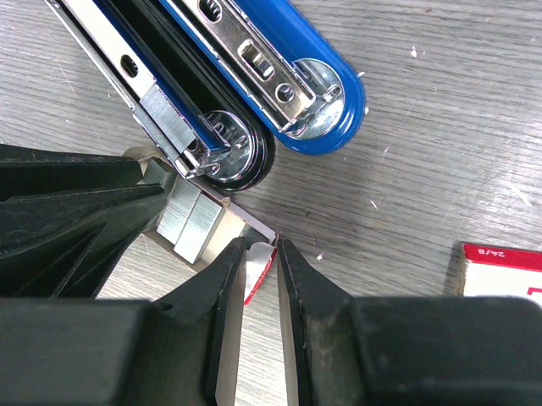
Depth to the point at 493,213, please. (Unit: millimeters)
118 mm.

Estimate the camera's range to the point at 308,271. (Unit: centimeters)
10.2 cm.

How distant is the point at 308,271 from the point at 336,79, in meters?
0.067 m.

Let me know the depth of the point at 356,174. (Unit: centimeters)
13.1 cm.

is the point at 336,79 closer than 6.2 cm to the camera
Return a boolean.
False

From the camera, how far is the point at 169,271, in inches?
7.1 in.

